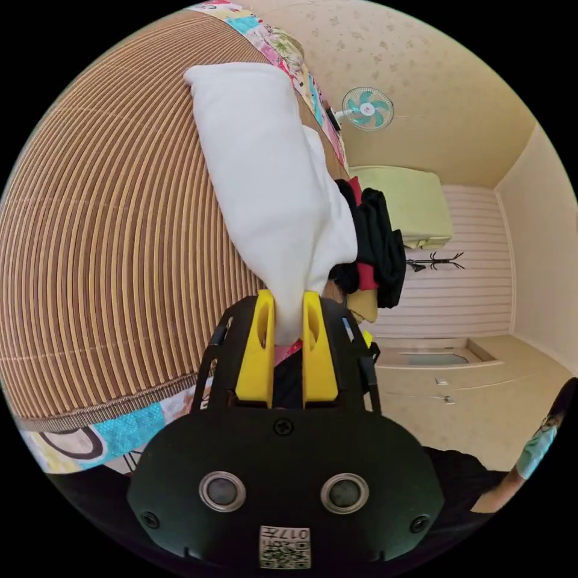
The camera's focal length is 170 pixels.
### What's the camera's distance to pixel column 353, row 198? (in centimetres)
Approx. 40.1 cm.

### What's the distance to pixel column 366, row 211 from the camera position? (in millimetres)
Approx. 408 mm.

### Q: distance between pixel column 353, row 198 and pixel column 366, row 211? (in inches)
Approx. 1.9 in.

